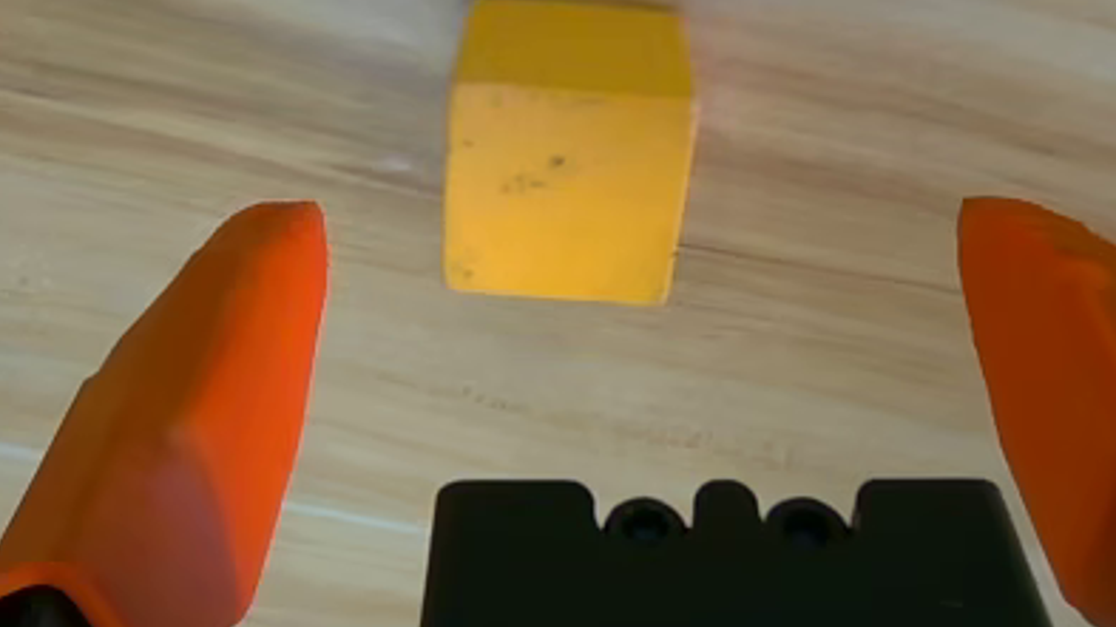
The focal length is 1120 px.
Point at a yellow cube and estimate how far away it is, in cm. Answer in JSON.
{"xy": [572, 112], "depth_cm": 17.6}
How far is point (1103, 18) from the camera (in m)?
0.210
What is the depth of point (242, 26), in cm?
20.9
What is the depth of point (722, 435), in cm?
26.1
